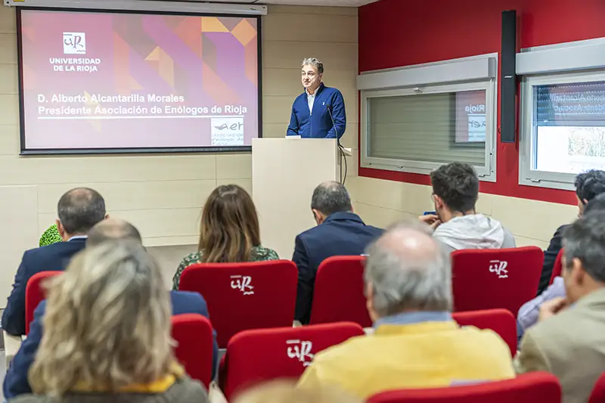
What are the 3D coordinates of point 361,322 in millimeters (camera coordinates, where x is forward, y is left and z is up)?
(3281, -266, -542)

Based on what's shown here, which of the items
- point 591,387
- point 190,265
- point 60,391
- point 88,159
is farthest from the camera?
point 88,159

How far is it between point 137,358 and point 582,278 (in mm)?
1303

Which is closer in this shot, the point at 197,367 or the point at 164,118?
the point at 197,367

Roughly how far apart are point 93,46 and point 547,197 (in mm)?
4558

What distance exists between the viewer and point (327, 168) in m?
6.16

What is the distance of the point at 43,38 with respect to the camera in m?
7.13

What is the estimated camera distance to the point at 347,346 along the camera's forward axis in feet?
5.27

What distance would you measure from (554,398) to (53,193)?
21.6 feet

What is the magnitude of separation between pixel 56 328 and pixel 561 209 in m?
4.74

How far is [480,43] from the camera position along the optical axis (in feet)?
20.8

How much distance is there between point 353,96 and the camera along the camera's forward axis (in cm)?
838

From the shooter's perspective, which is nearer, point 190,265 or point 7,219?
point 190,265

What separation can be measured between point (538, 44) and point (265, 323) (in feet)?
11.9

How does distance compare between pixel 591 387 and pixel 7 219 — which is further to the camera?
pixel 7 219

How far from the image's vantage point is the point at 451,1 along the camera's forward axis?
6.76 metres

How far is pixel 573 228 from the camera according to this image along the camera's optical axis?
6.98 ft

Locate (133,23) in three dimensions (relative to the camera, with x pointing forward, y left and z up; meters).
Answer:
(7.40, 1.71, 1.80)

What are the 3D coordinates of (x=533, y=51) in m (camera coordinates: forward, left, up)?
(5.62, -1.77, 1.15)

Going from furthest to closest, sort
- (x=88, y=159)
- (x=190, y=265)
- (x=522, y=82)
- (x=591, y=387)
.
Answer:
1. (x=88, y=159)
2. (x=522, y=82)
3. (x=190, y=265)
4. (x=591, y=387)

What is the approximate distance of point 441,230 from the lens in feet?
11.9

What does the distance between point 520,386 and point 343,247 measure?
2.01 metres

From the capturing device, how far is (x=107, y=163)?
7.51 m
